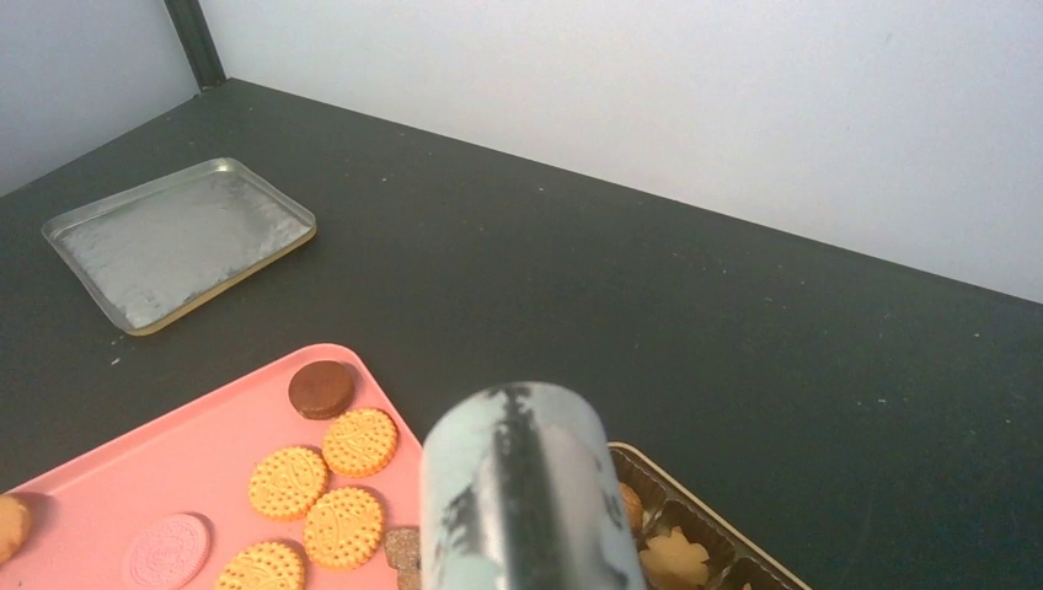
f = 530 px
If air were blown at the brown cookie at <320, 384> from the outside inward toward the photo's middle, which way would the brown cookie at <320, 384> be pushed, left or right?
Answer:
right
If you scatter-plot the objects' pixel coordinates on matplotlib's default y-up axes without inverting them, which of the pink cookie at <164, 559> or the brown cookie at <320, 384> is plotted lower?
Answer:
the brown cookie
